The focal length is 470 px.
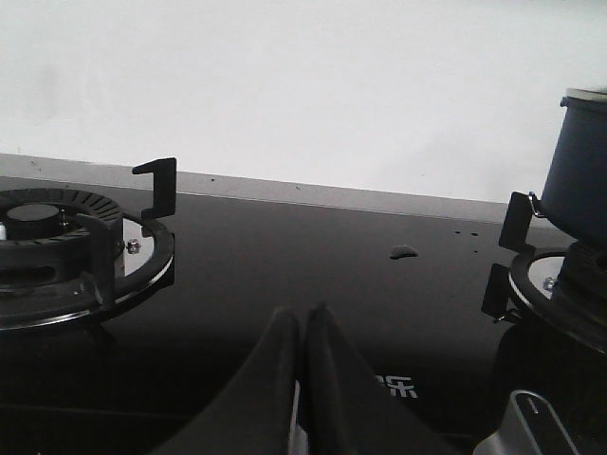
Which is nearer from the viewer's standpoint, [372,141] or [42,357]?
[42,357]

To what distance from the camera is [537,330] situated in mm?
312

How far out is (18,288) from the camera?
28.2 centimetres

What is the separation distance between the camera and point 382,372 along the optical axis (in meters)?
0.259

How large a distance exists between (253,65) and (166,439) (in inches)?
16.43

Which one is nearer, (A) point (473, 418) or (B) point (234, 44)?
(A) point (473, 418)

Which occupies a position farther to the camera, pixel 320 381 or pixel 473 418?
pixel 473 418

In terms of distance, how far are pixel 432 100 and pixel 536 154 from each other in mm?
149

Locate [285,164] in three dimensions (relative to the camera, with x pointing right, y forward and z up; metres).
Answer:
(-0.023, 0.572, 0.054)

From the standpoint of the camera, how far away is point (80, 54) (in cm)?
52.1

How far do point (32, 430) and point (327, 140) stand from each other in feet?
1.404

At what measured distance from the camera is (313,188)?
0.573 m

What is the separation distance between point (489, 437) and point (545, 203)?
18.3 cm

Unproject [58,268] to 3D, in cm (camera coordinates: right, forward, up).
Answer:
(-15.1, 29.1, -3.7)

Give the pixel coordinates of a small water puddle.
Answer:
(405,250)

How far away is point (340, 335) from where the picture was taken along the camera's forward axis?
9.8 centimetres

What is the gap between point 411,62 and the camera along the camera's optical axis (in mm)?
537

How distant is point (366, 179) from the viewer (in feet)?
1.914
